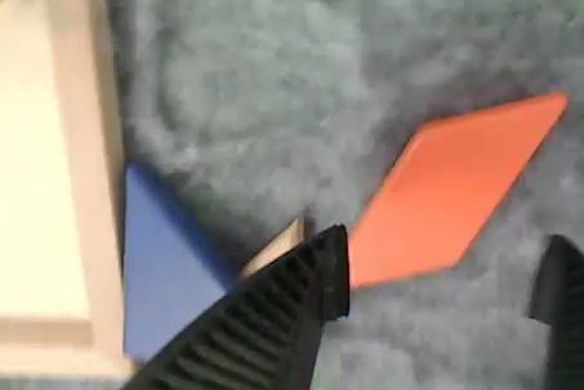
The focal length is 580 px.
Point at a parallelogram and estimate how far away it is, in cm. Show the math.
Location: (458, 184)
Edges: (403, 151), (492, 213)
Size in the image = sqrt((492 - 403)^2 + (213 - 151)^2) = 108 px
Real size: about 2.8 cm
Distance = focal length * real size / size in the image = 580 * 2.8 / 108 = 15.0 cm
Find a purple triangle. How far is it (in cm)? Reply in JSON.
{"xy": [164, 264], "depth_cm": 14.7}
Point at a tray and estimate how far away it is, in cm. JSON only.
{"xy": [99, 103], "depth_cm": 13.6}
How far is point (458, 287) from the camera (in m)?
0.158
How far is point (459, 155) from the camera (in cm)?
14.2
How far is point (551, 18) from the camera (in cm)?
13.6
